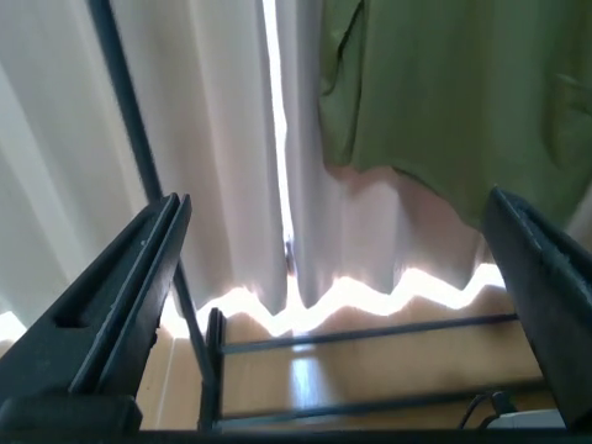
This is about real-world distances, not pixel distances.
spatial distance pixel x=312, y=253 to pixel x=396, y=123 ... 35 cm
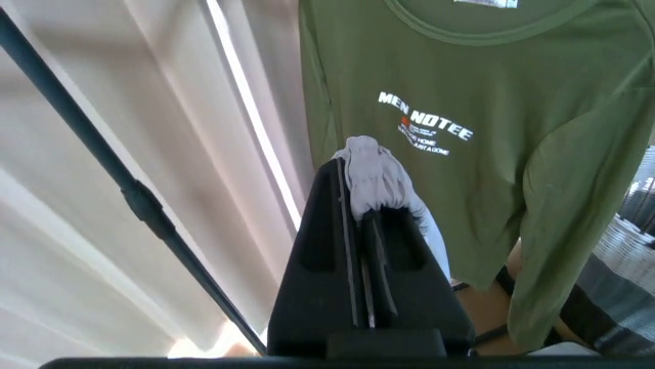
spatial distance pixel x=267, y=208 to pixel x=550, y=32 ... 59 cm
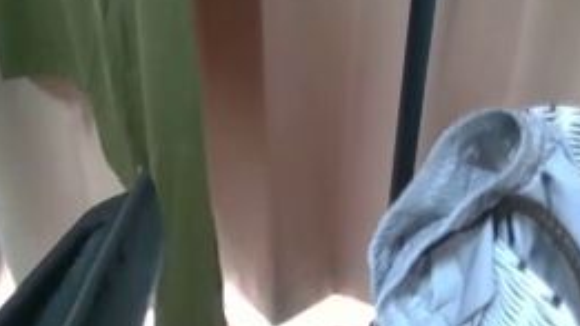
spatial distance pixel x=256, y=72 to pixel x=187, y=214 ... 32 cm
